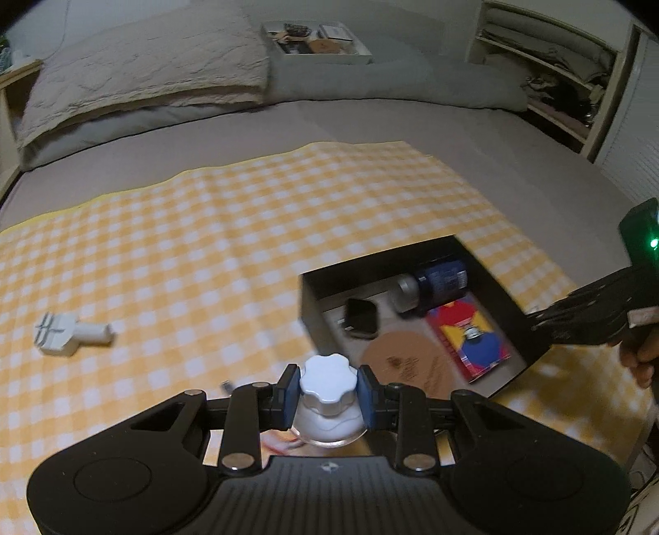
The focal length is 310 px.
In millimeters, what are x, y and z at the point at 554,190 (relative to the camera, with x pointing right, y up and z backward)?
(616, 284, -636)

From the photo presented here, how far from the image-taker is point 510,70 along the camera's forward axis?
109.2cm

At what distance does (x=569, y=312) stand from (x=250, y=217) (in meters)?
0.39

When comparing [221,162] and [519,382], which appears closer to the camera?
[519,382]

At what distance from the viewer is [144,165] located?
0.51 m

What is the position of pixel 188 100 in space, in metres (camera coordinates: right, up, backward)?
(-0.352, 0.489, -0.603)

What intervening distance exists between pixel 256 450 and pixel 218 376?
223 mm

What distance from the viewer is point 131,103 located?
0.53m

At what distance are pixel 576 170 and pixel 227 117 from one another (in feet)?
3.97

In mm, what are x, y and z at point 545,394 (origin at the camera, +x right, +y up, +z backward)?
(248, -114, -272)

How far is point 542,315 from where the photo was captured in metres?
0.23

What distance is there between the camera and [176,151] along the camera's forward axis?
547mm

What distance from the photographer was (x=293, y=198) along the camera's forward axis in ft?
1.46

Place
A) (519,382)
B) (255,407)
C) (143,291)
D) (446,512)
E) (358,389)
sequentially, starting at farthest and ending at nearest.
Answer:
1. (143,291)
2. (519,382)
3. (358,389)
4. (255,407)
5. (446,512)

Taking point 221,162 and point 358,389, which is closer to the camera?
point 358,389

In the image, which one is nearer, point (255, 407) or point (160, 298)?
point (255, 407)

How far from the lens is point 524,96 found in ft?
3.45

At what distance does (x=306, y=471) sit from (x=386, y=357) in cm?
22.2

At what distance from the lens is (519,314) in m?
0.27

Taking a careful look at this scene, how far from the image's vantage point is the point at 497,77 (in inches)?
39.54

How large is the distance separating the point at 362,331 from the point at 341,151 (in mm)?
416

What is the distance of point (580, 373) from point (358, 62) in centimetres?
102.5

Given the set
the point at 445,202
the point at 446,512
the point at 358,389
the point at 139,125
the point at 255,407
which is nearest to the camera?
the point at 446,512
